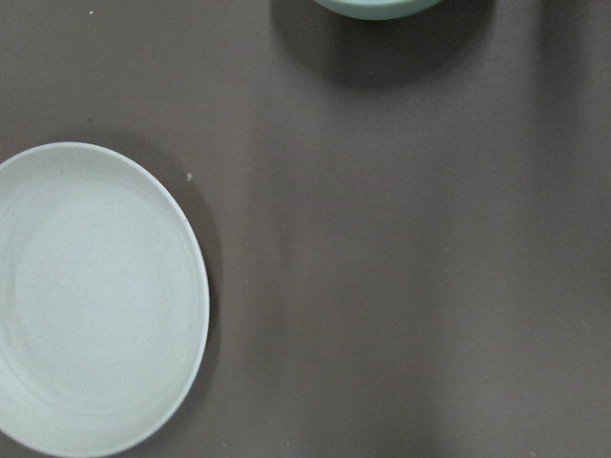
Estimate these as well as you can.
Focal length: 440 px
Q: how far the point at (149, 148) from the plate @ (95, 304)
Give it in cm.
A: 11.4cm.
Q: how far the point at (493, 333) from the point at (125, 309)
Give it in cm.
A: 23.4cm.
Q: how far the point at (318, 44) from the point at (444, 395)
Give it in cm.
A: 22.4cm.
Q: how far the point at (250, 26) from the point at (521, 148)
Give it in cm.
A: 18.1cm.
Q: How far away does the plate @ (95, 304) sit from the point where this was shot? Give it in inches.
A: 11.9in.
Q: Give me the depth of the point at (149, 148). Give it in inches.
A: 11.7in.
